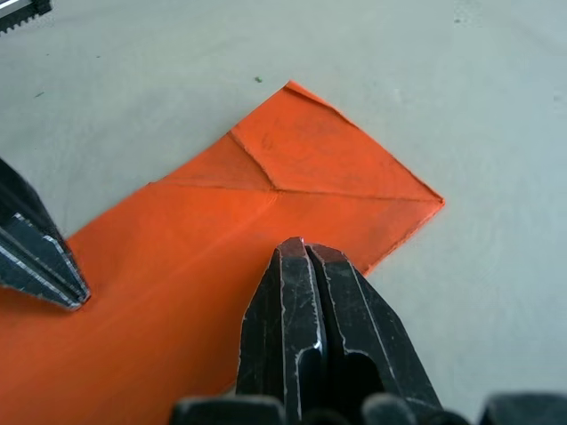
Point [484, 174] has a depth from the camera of 11.7 centimeters.
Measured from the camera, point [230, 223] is 11.4 centimeters away.
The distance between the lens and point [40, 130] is 14.8 centimeters.
